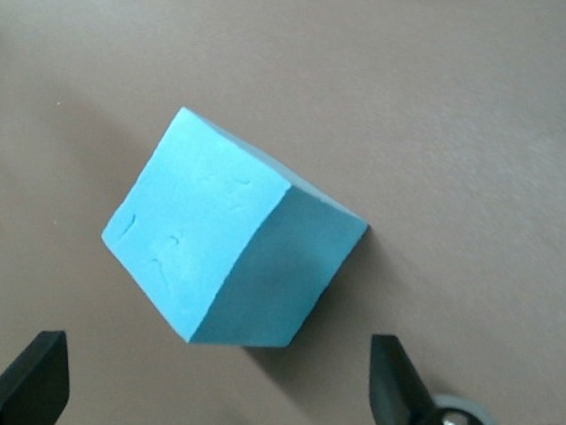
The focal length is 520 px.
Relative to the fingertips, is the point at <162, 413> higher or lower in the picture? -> In the picture, the point at <162, 413> appears lower than the fingertips.
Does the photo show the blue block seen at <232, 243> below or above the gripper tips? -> In the photo, the blue block seen at <232, 243> is above the gripper tips.
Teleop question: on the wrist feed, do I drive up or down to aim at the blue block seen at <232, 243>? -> Shift up.
